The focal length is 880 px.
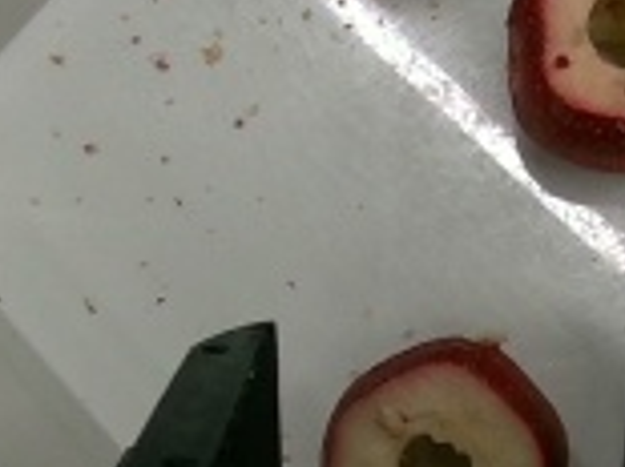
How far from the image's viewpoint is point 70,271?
0.462 ft

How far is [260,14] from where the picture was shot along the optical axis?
14.0 cm

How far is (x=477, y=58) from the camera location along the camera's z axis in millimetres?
129

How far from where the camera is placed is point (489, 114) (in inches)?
5.01

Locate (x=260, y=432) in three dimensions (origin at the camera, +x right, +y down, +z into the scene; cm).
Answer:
(-0.5, 2.1, 9.1)

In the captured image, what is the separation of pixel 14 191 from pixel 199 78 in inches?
1.39

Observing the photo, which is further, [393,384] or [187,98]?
[187,98]

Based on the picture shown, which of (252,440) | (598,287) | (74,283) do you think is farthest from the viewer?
(74,283)

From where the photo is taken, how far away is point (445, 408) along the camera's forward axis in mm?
102

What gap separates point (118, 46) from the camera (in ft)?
0.478

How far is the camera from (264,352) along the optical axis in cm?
9.4

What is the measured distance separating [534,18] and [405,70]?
0.029m

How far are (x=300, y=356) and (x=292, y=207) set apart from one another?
0.88 inches

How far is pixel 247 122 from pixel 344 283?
0.029 metres

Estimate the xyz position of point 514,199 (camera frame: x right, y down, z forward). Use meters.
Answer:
(0.029, -0.005, 0.124)

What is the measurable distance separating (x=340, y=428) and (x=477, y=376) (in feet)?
0.059

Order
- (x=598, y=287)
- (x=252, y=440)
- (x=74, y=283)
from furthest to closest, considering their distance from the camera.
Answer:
(x=74, y=283)
(x=598, y=287)
(x=252, y=440)

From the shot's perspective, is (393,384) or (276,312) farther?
(276,312)

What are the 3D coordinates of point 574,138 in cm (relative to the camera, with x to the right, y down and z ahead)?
(3.3, -1.2, 10.8)

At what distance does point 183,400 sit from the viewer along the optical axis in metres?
0.082

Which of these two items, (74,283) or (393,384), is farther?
(74,283)

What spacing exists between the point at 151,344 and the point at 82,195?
0.027m

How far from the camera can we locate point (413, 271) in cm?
12.6
